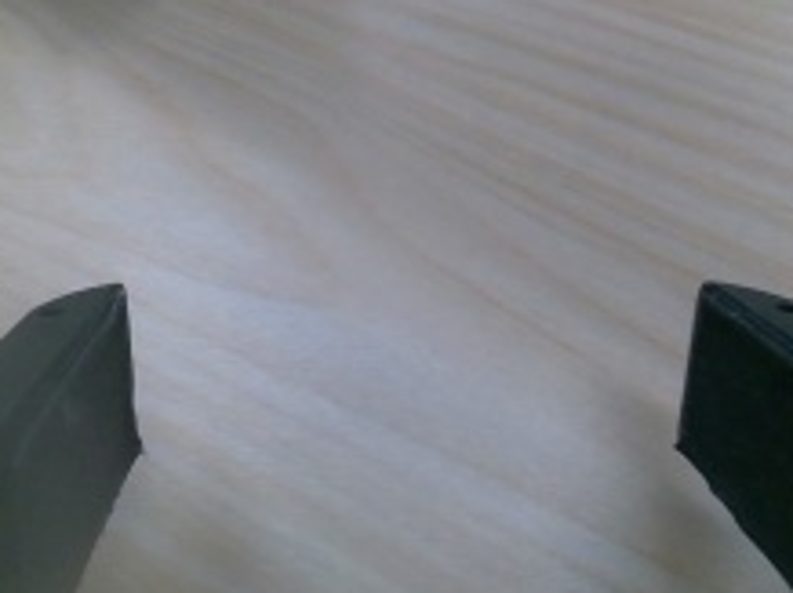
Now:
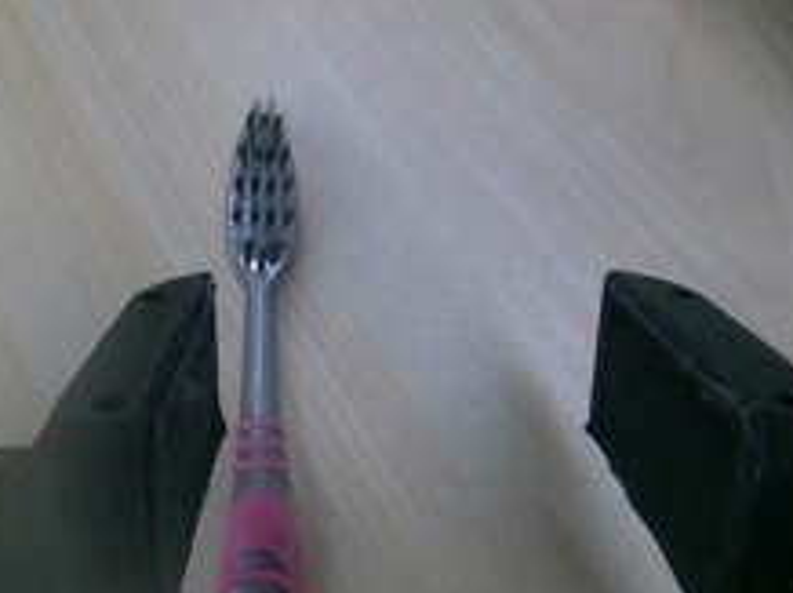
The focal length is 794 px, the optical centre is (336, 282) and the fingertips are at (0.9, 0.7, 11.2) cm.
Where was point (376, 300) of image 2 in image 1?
out of view
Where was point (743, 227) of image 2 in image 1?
[1, 138]
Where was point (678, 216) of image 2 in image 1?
out of view
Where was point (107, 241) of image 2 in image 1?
out of view
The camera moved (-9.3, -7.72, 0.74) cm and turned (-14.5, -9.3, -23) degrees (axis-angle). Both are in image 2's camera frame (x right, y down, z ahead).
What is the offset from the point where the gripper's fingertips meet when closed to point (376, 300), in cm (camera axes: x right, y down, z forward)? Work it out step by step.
Same point in image 1: out of view, so can't triangulate
Depth by eye ≈ 14.9 cm
Right of the camera = (x − centre x) × depth ÷ focal length = (376 − 336) × 14.9 ÷ 794 = 0.8 cm
Down from the camera = (y − centre y) × depth ÷ focal length = (300 − 282) × 14.9 ÷ 794 = 0.3 cm
Offset = (right, down, depth) − fingertips = (0.8, 0.3, 14.9) − (0.9, 0.7, 11.2) = (-0.1, -0.4, 3.7) cm
Between the fingers? no
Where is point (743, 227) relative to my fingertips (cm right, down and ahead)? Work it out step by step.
Same point in image 1: (1, 138)
Lens distortion: small
Without the rotation = (1, 138) rotated by (14.5, 9.3, 23) degrees = (243, -171)
Disparity in x = 243 − 743 = -500 px
Pixels from centre = 243 − 336 = -93 px
Depth = (focal length × move right − pixels from centre × move ahead) ÷ disparity = (794 × (-9.3) − (-93) × 0.74) ÷ (-500) = (-7384.2 − (-68.82)) ÷ (-500) = -7315.38 ÷ (-500) = 14.6 cm
Right of the camera = (x − centre x) × depth ÷ focal length = (743 − 336) × 14.6 ÷ 794 = 7.5 cm
Down from the camera = (y − centre y) × depth ÷ focal length = (227 − 282) × 14.6 ÷ 794 = -1.0 cm
Offset = (right, down, depth) − fingertips = (7.5, -1.0, 14.6) − (0.9, 0.7, 11.2) = (6.6, -1.7, 3.4) cm
Between the fingers? no
